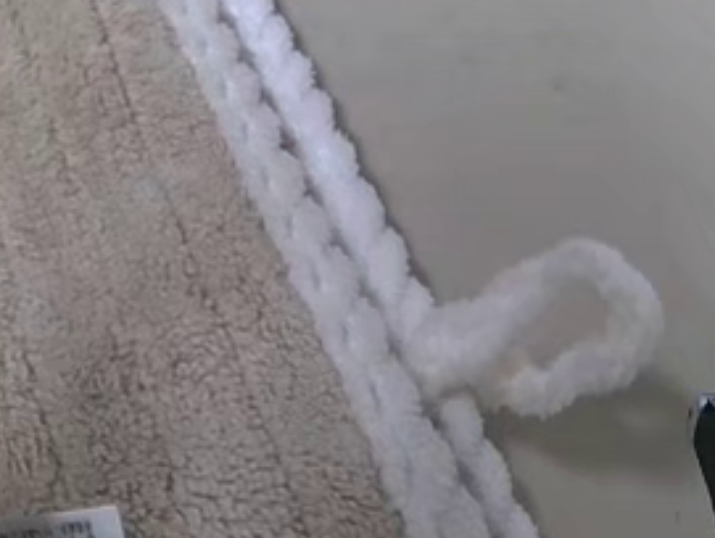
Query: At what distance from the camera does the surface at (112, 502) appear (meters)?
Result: 0.119 m
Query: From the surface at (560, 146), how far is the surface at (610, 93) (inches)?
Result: 0.7 in
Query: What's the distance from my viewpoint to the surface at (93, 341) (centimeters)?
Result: 13.2 cm
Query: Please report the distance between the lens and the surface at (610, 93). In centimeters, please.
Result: 19.1 cm
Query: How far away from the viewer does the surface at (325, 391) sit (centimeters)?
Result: 13.3 cm
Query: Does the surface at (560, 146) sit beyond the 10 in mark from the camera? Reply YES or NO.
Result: NO
